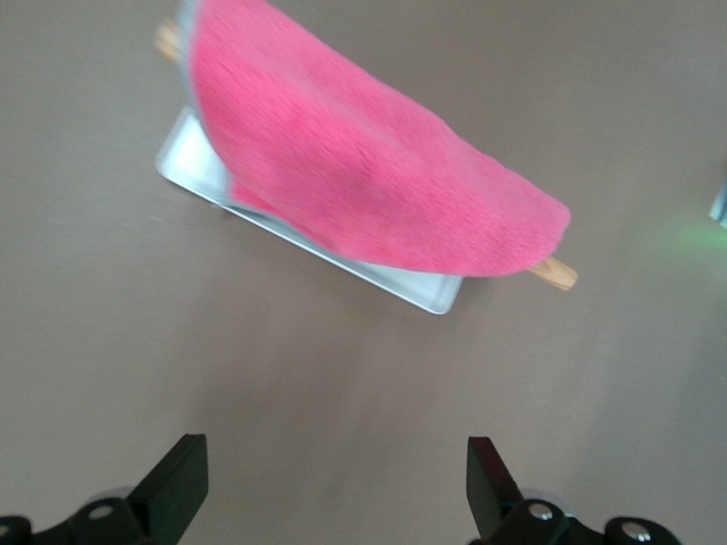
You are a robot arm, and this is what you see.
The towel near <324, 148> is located 12.5 cm from the end effector's fingertips.
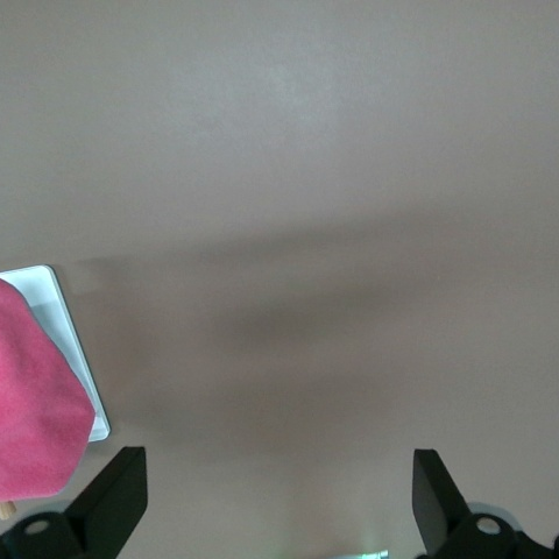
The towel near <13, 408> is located 40.5 cm from the end effector's fingertips.
